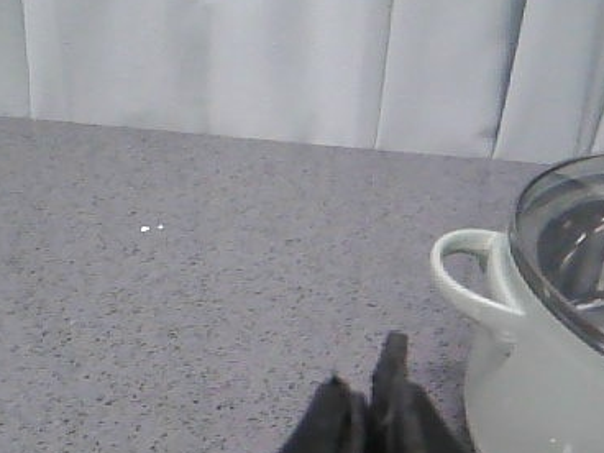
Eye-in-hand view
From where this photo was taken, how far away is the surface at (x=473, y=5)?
70.1 cm
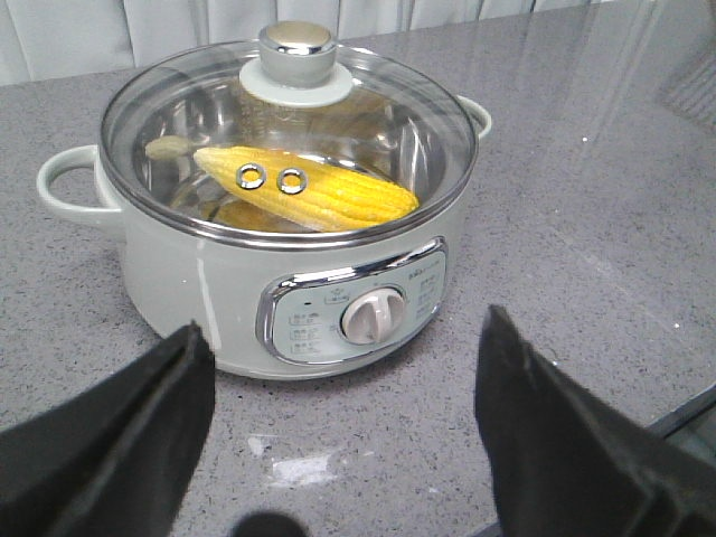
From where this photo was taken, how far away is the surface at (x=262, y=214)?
40.0 cm
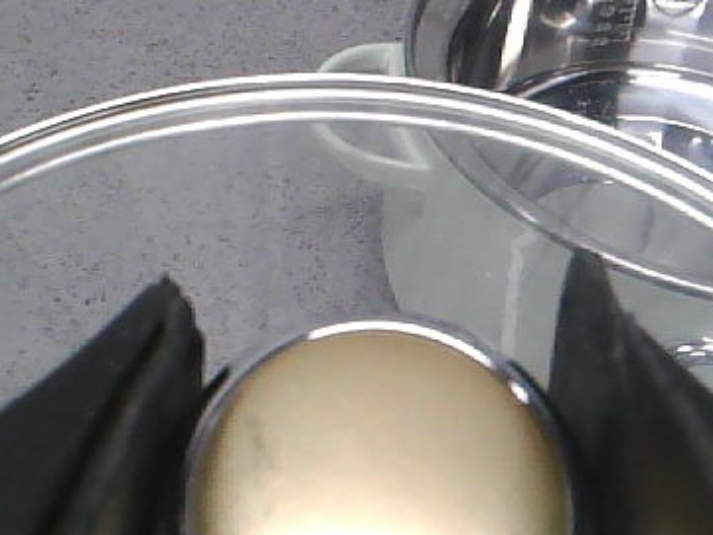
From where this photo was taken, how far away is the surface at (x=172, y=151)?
51.4 cm
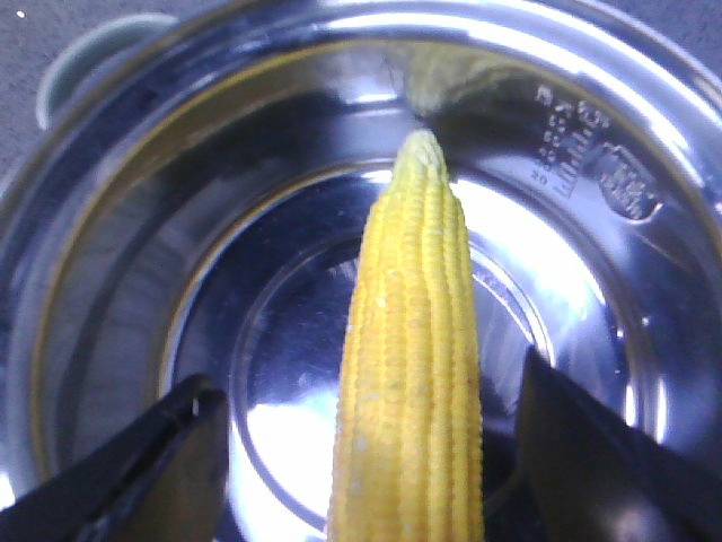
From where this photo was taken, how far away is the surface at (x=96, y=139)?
18.1 cm
